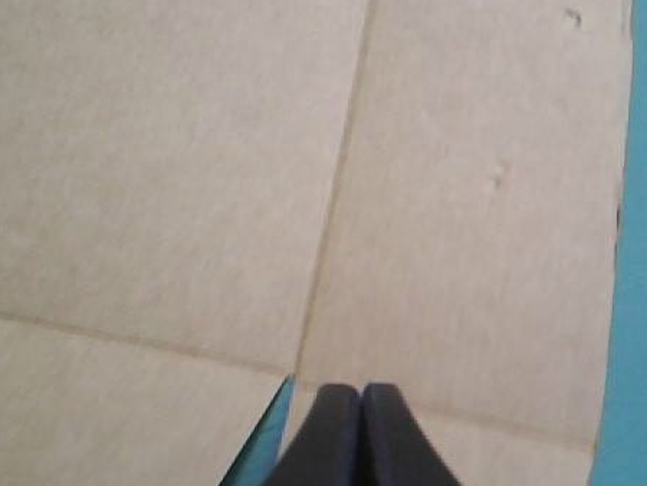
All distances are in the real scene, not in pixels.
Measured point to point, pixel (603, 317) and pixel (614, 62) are 10.1 cm apart.
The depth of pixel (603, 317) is 23.5 cm.
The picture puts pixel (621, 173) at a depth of 25.3 cm.
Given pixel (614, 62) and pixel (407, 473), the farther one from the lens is pixel (614, 62).
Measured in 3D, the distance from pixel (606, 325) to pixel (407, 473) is 16.8 cm.
